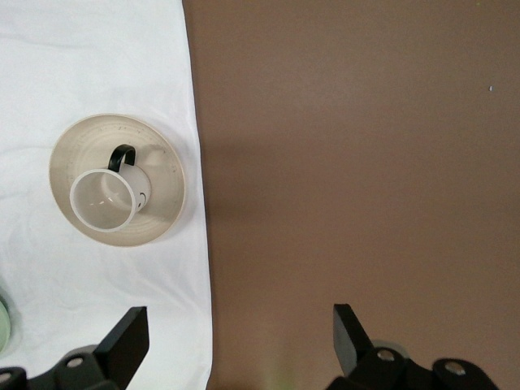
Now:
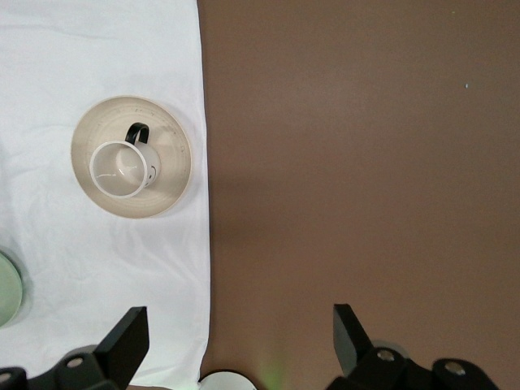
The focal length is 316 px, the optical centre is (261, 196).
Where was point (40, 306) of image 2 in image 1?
[31, 338]
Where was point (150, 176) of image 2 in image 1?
[140, 204]
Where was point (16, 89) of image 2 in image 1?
out of view
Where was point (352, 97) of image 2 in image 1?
[361, 104]
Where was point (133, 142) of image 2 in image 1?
[118, 168]
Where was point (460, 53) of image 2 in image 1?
[483, 51]
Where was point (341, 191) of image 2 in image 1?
[350, 208]
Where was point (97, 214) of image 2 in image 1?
[85, 242]
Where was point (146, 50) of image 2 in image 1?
[127, 60]
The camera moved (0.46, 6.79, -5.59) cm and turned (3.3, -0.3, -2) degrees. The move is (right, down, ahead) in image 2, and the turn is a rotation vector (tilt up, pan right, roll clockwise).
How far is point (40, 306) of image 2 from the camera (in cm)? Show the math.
Match in image 1: (31, 338)
Lens distortion: small
With the camera's turn undone = (31, 338) rotated by (-3.3, 0.3, 2) degrees = (22, 351)
Parallax in y = 351 − 306 = 45 px
Pixels from centre = 351 − 196 = 155 px
Depth = (focal length × move down − pixels from centre × move ahead) ÷ parallax = (316 × 6.79 − 155 × (-5.59)) ÷ 45 = (2145.64 − (-866.45)) ÷ 45 = 3012.09 ÷ 45 = 66.9 cm
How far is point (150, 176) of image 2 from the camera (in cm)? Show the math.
Match in image 1: (140, 204)
Lens distortion: small
With the camera's turn undone = (140, 204) rotated by (-3.3, 0.3, 2) degrees = (141, 218)
Parallax in y = 218 − 176 = 42 px
Pixels from centre = 218 − 196 = 22 px
Depth = (focal length × move down − pixels from centre × move ahead) ÷ parallax = (316 × 6.79 − 22 × (-5.59)) ÷ 42 = (2145.64 − (-122.98)) ÷ 42 = 2268.62 ÷ 42 = 54.0 cm
